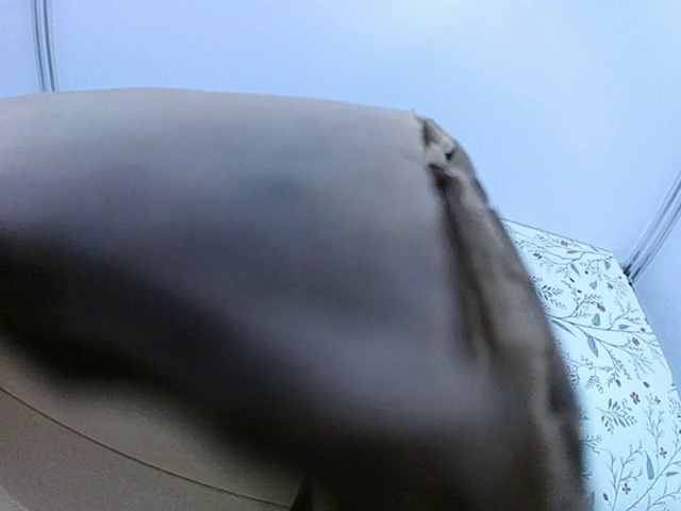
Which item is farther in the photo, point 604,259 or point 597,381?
point 604,259

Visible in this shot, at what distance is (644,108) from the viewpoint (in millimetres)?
386

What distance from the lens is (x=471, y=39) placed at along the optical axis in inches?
15.87

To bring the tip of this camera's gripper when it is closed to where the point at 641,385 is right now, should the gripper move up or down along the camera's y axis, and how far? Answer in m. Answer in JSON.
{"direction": "down", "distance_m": 0.112}

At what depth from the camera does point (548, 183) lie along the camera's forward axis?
505 millimetres

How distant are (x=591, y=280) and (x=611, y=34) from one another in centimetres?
36.9

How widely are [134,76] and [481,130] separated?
57.6 centimetres

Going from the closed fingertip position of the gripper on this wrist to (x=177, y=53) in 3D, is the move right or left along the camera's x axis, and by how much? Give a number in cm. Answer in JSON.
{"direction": "left", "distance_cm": 26.3}

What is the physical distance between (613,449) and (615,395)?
7.4cm

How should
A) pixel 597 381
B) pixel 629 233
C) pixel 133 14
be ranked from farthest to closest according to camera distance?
pixel 629 233
pixel 133 14
pixel 597 381

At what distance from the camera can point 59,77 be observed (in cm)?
51.5

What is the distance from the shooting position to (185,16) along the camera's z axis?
43.6cm

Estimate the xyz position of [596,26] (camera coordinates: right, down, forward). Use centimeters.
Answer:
(34.6, -30.9, 34.1)

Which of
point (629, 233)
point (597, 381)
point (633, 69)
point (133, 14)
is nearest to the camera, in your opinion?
point (597, 381)

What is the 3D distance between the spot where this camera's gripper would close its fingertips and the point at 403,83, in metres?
0.476

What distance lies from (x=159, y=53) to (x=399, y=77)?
1.269 ft

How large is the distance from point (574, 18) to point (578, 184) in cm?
26.1

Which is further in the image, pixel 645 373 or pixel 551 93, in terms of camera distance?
pixel 551 93

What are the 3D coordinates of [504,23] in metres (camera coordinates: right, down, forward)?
(0.214, -0.301, 0.378)

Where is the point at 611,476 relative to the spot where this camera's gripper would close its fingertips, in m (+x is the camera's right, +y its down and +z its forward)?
(0.262, 0.165, 0.146)

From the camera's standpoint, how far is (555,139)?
1.508 feet

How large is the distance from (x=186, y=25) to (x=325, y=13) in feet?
0.716

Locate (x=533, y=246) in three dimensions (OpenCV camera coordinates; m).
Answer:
(0.300, -0.011, 0.515)

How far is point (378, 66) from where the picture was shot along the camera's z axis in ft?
1.485

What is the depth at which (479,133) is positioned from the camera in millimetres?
484

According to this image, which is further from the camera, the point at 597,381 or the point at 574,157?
the point at 574,157

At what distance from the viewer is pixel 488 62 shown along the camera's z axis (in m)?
0.417
